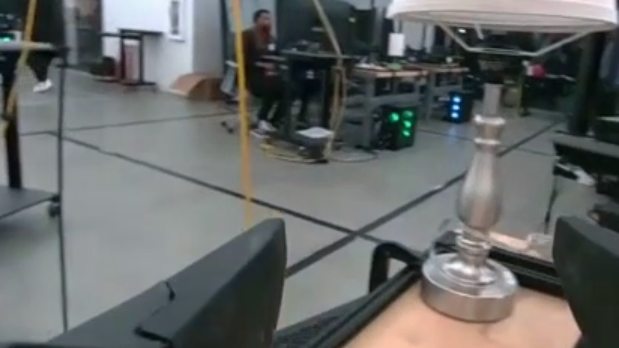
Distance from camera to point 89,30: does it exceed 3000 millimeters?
yes

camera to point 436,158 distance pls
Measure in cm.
466.9 centimeters from the camera.

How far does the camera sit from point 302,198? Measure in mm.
I'd estimate 3437 millimeters.

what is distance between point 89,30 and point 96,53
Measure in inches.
approx 11.7 inches

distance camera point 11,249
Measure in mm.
Around 2524 millimeters.

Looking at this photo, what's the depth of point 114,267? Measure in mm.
Around 2402 millimeters.

